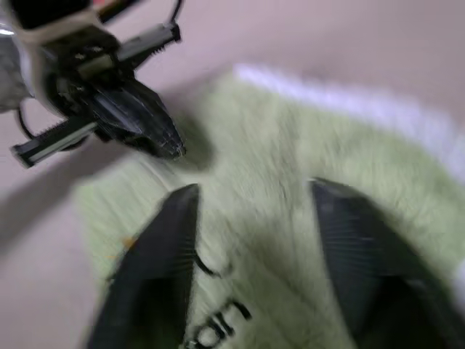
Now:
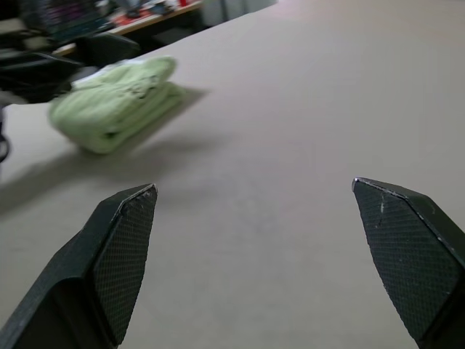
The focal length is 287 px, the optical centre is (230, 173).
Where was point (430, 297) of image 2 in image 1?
on the gripper
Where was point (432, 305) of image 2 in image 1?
on the gripper
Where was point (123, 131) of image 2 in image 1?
hidden
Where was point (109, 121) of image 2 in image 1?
hidden
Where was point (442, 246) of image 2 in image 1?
on the gripper
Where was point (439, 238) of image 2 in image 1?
on the gripper
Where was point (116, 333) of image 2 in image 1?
on the gripper
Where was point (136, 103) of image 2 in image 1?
hidden
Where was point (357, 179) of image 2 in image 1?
on the gripper
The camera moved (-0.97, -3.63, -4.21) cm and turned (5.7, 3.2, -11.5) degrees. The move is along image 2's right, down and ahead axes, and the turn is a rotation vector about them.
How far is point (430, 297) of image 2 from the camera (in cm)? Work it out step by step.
Match in image 1: it moves with the camera, so can't triangulate
Estimated depth ≈ 6.4 cm
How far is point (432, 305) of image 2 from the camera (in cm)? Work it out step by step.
Match in image 1: it moves with the camera, so can't triangulate
Estimated depth ≈ 6.3 cm
